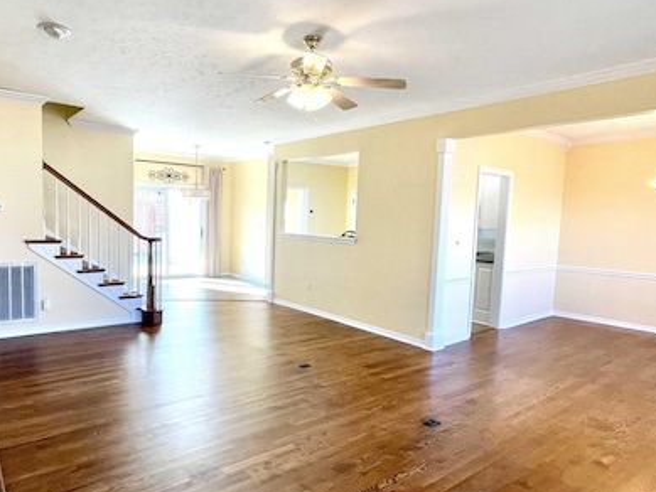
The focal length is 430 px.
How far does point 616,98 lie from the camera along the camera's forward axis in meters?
3.64

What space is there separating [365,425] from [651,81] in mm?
3204

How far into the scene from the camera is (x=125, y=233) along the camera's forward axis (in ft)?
19.2

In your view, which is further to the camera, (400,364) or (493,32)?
(400,364)

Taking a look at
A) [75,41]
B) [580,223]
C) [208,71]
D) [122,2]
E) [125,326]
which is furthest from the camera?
[580,223]

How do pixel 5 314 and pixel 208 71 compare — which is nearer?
pixel 208 71

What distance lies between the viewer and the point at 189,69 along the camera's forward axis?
3371 mm

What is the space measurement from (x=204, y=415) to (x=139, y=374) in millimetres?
977

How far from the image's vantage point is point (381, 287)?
5433 mm

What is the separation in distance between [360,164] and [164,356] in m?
3.35

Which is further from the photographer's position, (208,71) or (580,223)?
(580,223)

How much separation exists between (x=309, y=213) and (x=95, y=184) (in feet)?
13.6

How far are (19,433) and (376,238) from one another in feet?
13.6

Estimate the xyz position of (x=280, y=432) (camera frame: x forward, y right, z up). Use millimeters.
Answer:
(2784, -339, -1224)

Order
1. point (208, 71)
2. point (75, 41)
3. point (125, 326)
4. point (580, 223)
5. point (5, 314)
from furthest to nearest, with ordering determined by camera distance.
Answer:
point (580, 223) > point (125, 326) > point (5, 314) > point (208, 71) > point (75, 41)

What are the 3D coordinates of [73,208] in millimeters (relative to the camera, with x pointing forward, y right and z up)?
(5362, -3515, 517)

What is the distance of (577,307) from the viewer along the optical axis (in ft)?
23.5

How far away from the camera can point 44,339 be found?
422cm

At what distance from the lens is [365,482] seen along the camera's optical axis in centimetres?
236

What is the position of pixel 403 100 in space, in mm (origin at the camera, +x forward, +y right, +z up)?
(4486, 705, 1470)

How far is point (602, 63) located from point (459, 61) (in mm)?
993

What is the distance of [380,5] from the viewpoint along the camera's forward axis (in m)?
2.42

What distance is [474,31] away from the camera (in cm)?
282
